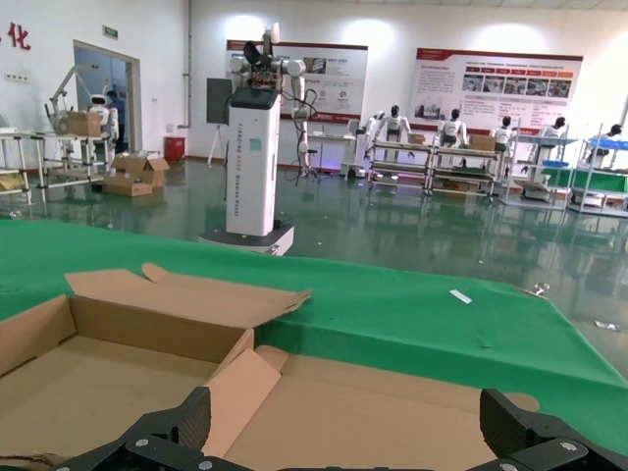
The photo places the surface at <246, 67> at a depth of 247 cm.
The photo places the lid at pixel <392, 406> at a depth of 40 cm.
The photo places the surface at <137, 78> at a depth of 597 cm.
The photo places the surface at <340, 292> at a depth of 66 cm.
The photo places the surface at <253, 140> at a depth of 247 cm.
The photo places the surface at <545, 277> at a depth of 301 cm.
